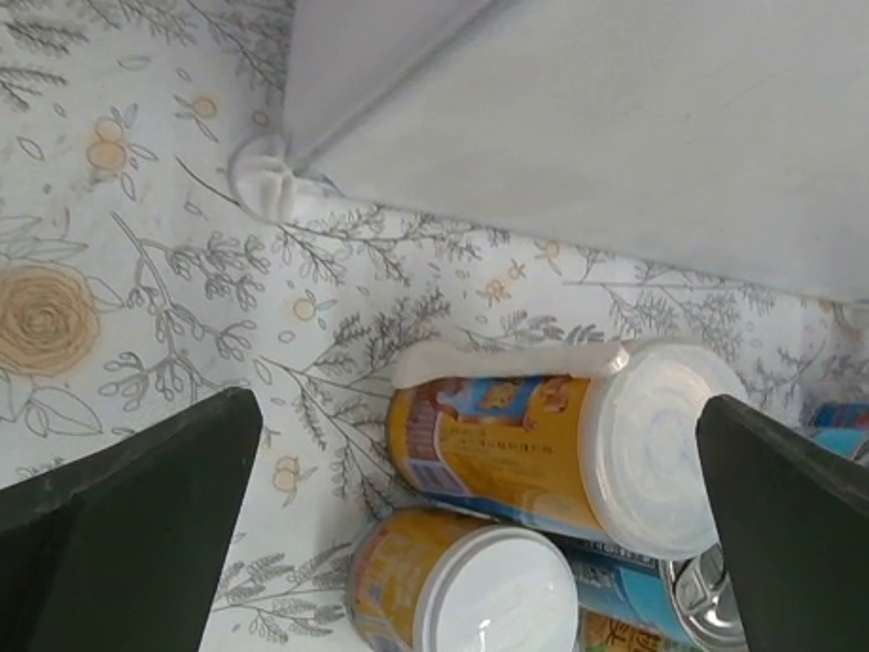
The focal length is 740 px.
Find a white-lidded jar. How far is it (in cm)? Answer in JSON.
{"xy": [464, 599], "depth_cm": 25.0}
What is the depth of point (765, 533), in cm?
11.1
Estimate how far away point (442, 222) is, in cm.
34.6
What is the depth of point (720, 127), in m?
0.22
